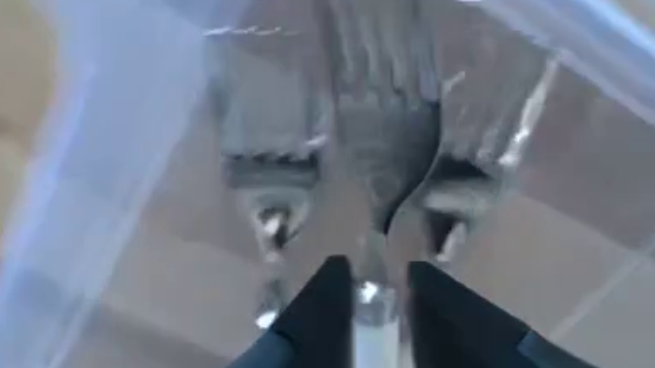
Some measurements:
the white-handled fork at (370, 83) observed depth ... 123 mm.
the white-handled fork at (370, 83) to the point at (63, 360) straight line ... 131 mm.
farther of the point at (445, 131) and the point at (63, 360) ... The point at (63, 360).
the point at (521, 131) to the point at (182, 53) straight line ... 80 mm.
sensor-to-point at (182, 53) distance ... 125 mm.
